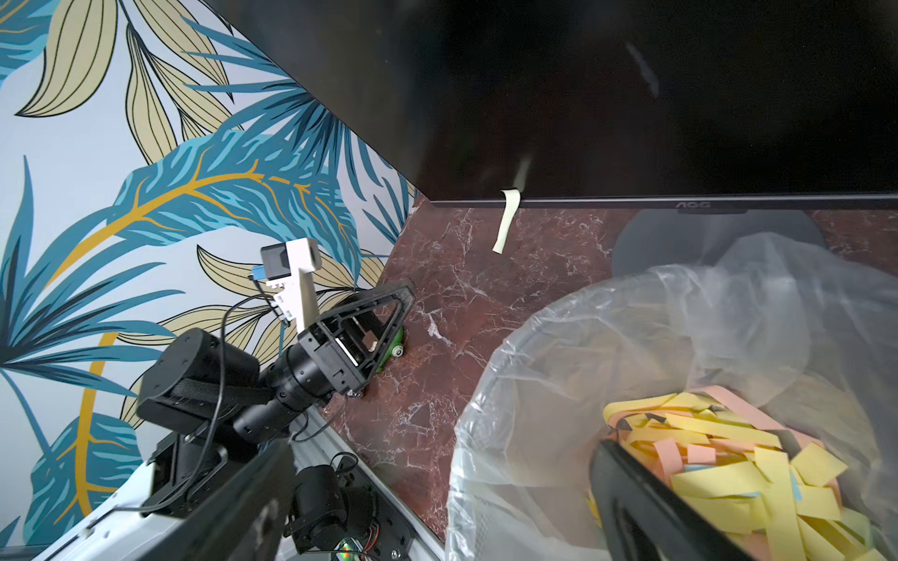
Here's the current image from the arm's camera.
the bag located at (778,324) L/R of the gripper: Right
the pale yellow sticky note located at (718,429) L/R of the gripper: Right
range to the bag: 6 in
gripper advance to level with the pale yellow sticky note located at (718,429): 5 in
